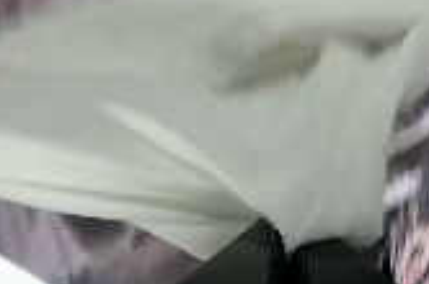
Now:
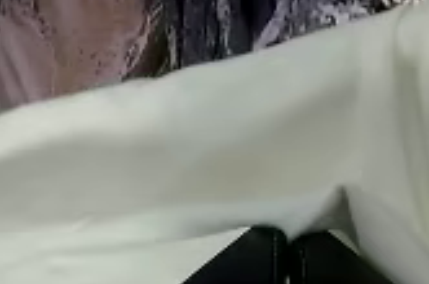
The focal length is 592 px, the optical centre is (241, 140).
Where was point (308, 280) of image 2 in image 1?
on the gripper
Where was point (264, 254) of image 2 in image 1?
on the gripper
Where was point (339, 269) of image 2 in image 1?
on the gripper
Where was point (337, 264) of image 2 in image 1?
on the gripper
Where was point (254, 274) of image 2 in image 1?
on the gripper
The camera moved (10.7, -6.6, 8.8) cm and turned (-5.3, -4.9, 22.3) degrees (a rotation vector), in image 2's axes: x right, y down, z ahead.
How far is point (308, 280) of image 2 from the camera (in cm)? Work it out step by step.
In image 1: it moves with the camera, so can't triangulate
Depth by eye: about 12.8 cm
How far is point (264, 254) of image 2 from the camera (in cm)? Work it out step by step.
In image 1: it moves with the camera, so can't triangulate
Depth by eye: about 13.3 cm
